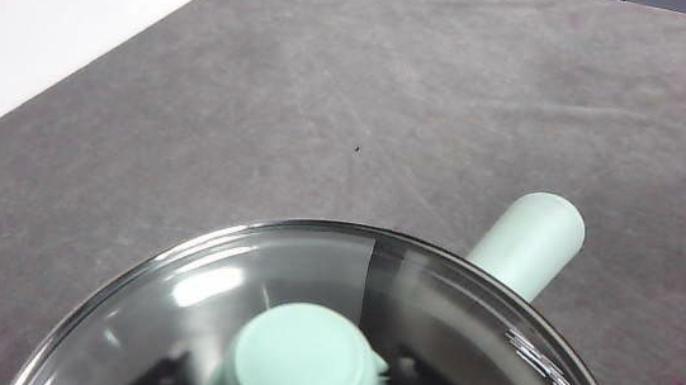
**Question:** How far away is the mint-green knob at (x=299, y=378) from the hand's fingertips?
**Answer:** 1.4 cm

